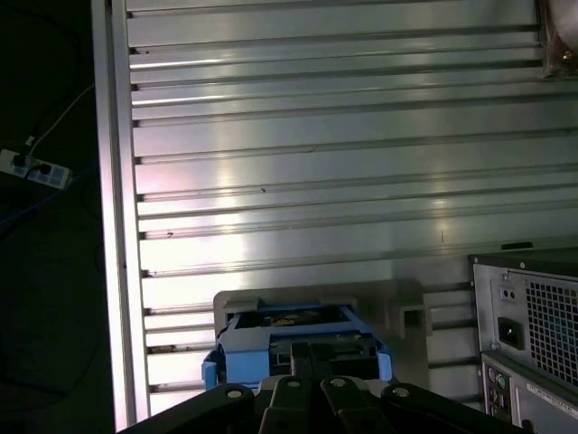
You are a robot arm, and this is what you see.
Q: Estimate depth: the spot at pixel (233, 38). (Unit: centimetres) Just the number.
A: 38.5
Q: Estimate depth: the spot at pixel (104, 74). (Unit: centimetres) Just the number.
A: 37.8
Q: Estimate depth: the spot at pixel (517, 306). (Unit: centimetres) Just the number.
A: 32.4
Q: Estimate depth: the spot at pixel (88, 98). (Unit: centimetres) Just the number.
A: 121.0
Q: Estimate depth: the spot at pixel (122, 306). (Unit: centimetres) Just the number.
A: 37.3
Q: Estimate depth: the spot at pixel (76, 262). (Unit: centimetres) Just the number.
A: 118.2
